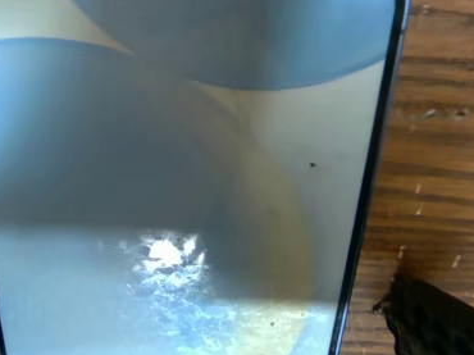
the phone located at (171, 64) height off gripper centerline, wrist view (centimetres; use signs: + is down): -5
